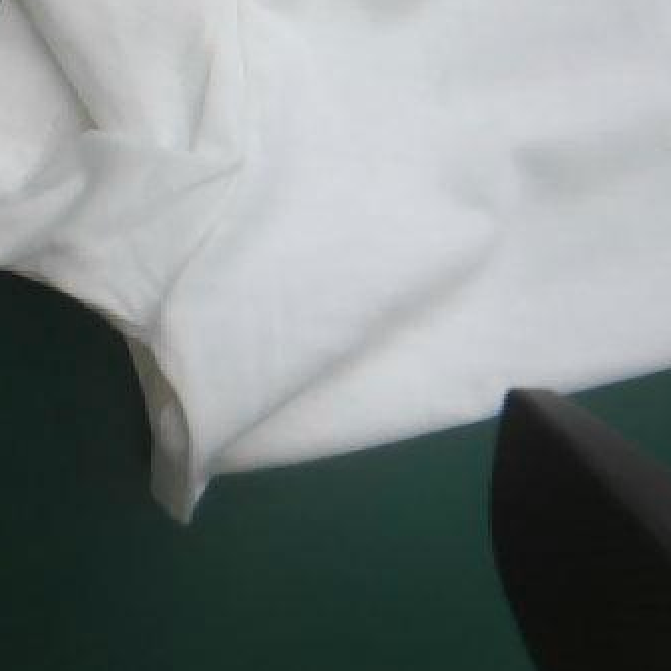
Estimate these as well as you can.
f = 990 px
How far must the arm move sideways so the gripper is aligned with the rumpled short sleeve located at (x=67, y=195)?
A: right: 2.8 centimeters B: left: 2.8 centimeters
B
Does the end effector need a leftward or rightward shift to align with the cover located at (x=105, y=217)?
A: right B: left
B
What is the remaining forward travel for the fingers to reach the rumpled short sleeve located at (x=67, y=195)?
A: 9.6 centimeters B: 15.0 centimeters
A
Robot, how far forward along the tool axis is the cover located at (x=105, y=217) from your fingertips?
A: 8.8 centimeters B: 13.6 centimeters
A
